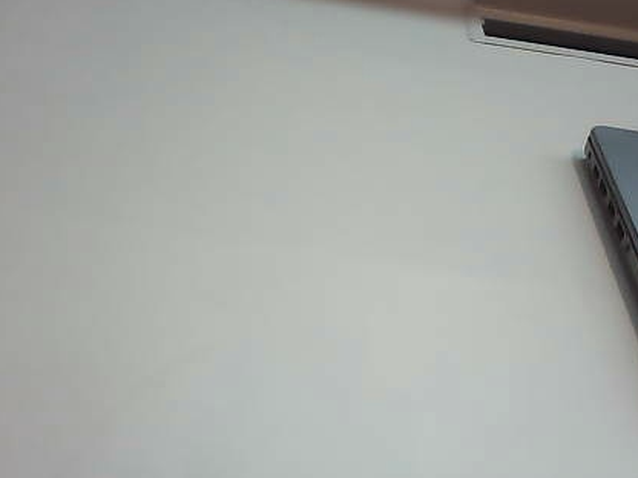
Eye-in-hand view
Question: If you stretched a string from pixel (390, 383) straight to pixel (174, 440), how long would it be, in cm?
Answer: 8.8

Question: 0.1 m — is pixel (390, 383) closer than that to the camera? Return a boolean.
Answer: False

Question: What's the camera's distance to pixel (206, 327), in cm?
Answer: 29.7

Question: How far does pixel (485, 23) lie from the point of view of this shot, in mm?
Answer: 674

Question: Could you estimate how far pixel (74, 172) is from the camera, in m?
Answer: 0.381

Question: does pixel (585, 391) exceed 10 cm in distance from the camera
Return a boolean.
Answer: True

